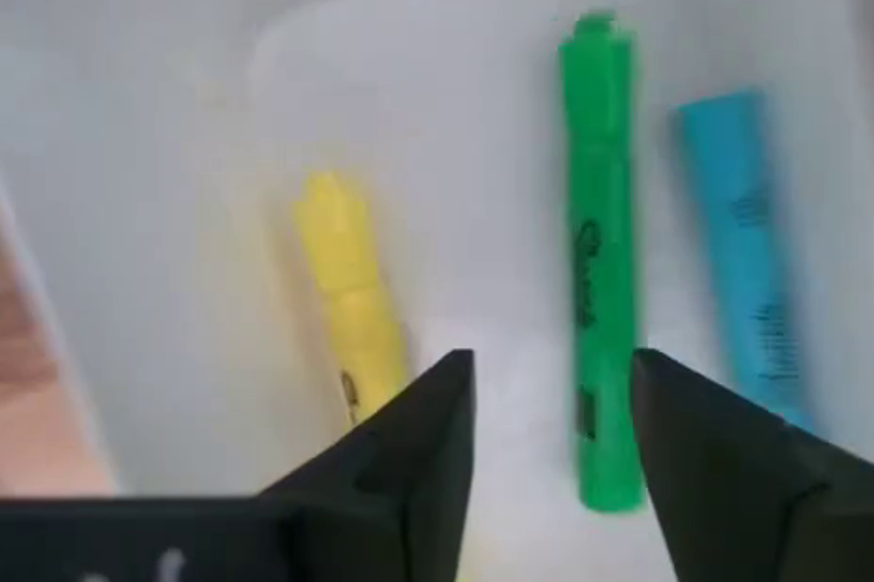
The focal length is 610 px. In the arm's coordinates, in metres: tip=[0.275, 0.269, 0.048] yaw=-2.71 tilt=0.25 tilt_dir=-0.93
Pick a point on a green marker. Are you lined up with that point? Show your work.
Green marker: at (598, 268)
Going straight down, the gripper lands at: (551, 325)
Error right in the image ~ 0.011 m
Error up in the image ~ 0.017 m
Image right, in the arm's axes = (cos(yaw), sin(yaw)) = (cos(-2.71), sin(-2.71)) = (-0.908, -0.418)
Image up, in the arm's axes = (-sin(yaw), cos(yaw)) = (0.418, -0.908)
Move = error right * image right + error up * image up = 0.011 * (-0.908, -0.418) + 0.017 * (0.418, -0.908) = (-0.003, -0.020) m
Goal = tip + move = (0.275, 0.269) + (-0.003, -0.020) = (0.272, 0.249) m
Distance to move = sqrt((-0.003)**2 + (-0.020)**2) = 0.02022 m
Lined up (within 0.02 m)? 0.02022 >= 0.02, so no
